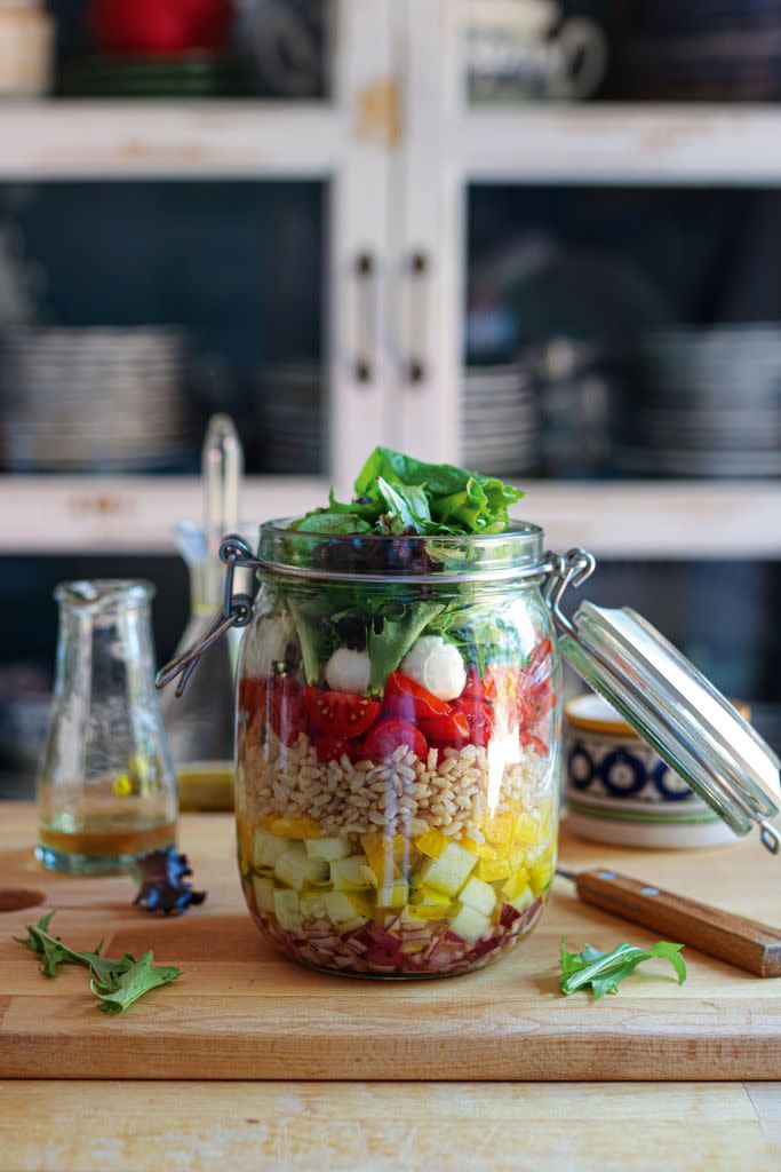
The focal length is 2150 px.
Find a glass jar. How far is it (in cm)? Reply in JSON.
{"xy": [398, 749], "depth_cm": 71.1}
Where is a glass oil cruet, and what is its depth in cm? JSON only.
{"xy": [215, 682], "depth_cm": 92.7}
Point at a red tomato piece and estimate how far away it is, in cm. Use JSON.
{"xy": [340, 712], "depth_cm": 71.3}
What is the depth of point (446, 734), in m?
0.717
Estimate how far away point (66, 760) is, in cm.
85.7
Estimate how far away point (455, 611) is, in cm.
72.8
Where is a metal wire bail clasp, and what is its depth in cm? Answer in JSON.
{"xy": [221, 620], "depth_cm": 77.5}
